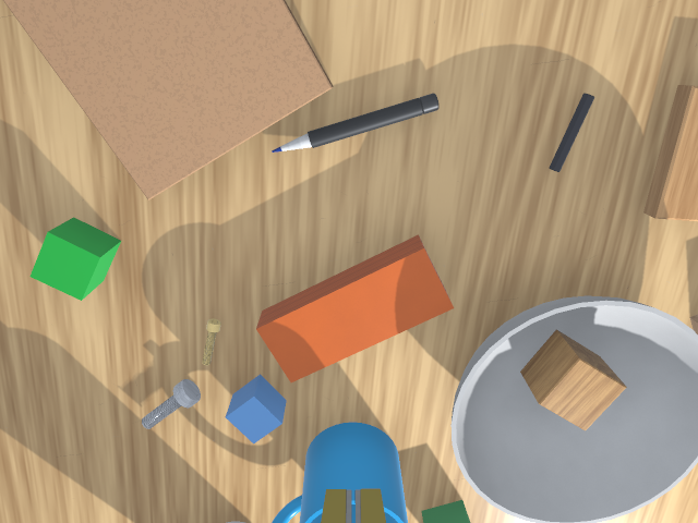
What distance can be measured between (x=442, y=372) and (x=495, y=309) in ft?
0.20

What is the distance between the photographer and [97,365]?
0.38m

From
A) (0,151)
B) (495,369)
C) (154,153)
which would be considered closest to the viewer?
(154,153)

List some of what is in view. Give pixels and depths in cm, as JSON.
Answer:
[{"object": "bowl", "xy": [564, 457], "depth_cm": 39.1}, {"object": "bolt", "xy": [211, 339], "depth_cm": 36.9}, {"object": "mug", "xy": [349, 469], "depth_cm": 35.6}, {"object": "block", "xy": [353, 309], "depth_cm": 34.0}, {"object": "pen", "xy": [363, 123], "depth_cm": 31.8}]

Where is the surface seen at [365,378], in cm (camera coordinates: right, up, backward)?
(1.2, -8.5, -39.0)

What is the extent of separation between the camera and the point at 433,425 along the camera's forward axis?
1.328ft

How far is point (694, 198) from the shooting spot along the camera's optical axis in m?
0.33

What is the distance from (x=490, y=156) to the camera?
33.5cm

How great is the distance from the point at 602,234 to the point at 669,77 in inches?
3.98

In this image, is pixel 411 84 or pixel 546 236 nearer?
pixel 411 84

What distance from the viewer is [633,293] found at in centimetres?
36.8

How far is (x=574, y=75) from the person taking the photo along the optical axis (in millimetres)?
319

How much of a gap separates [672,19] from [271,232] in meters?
0.27

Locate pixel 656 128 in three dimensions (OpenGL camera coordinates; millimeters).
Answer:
(189, 82, -330)

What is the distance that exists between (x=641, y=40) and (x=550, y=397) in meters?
0.22

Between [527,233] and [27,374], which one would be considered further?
[27,374]

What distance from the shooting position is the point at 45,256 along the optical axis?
1.053 ft

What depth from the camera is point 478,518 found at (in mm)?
436
